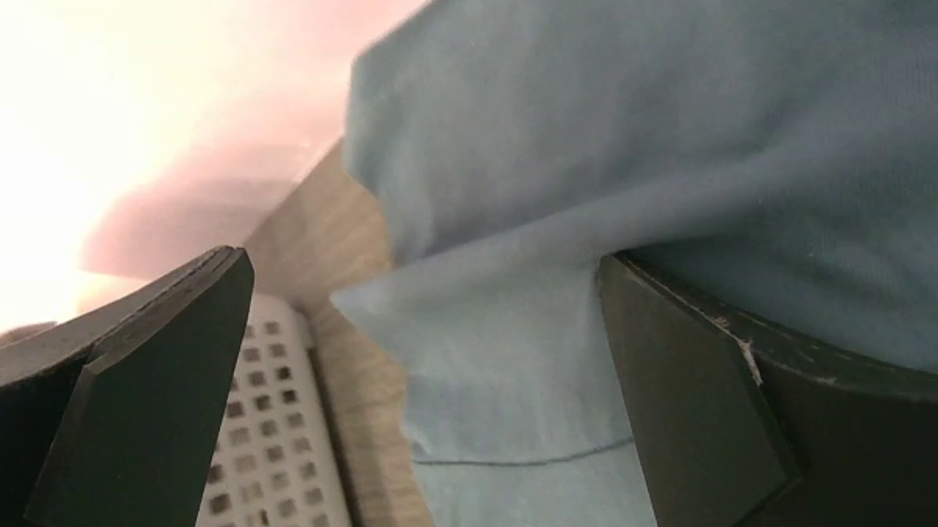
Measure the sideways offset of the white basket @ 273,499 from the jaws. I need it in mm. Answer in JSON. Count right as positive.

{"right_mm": -63}

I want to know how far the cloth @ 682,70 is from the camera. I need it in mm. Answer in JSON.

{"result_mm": 138}

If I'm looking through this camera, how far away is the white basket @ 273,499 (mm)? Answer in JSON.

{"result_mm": 242}

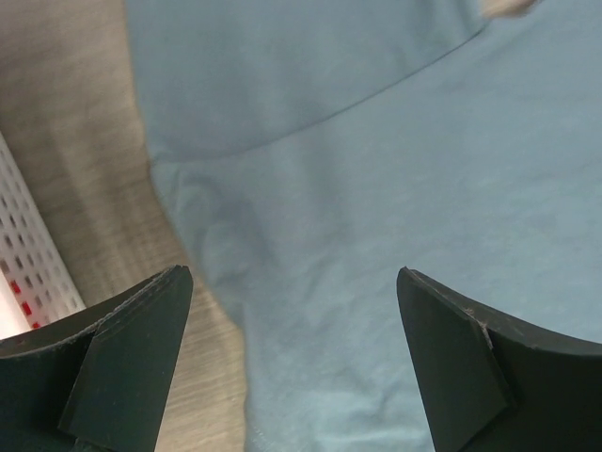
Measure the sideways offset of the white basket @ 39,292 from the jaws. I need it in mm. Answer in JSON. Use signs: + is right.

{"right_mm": -131}

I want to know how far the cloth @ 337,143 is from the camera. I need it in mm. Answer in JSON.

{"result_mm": 235}

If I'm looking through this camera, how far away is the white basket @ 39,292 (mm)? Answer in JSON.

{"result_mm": 187}

